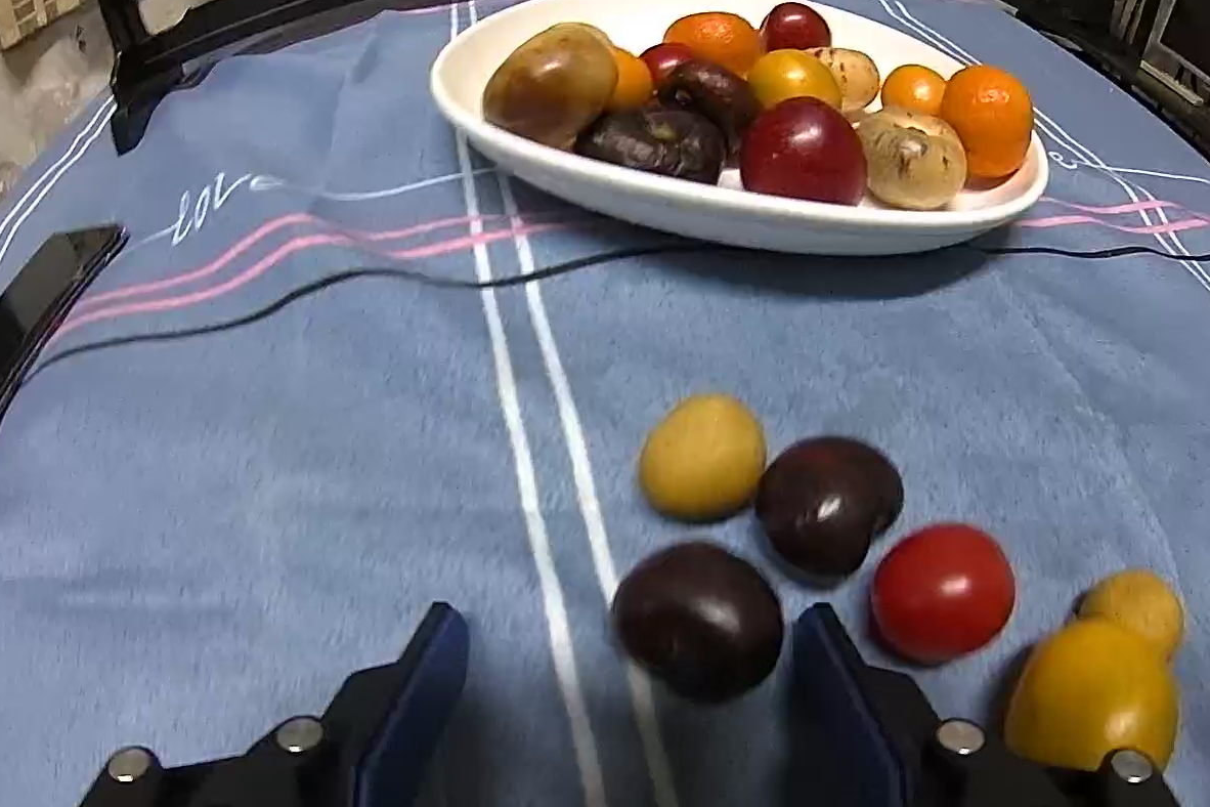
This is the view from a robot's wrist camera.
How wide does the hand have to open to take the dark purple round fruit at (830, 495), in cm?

approximately 2.6 cm

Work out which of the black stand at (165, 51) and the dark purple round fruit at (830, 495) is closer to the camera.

the dark purple round fruit

